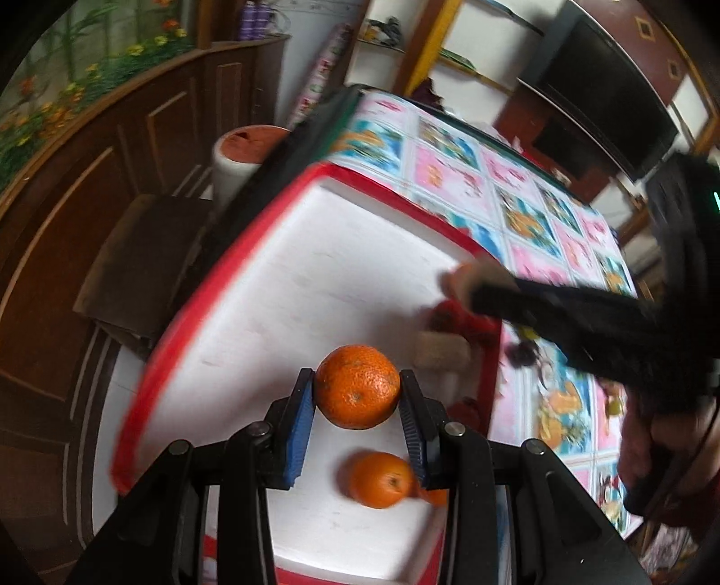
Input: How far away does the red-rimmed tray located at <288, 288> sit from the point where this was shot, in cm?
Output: 19
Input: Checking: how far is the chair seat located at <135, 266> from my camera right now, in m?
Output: 0.44
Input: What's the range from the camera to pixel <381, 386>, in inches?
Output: 4
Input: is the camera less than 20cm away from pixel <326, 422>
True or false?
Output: True
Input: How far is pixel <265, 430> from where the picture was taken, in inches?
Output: 3
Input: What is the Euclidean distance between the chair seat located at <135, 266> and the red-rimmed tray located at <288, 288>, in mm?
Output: 495
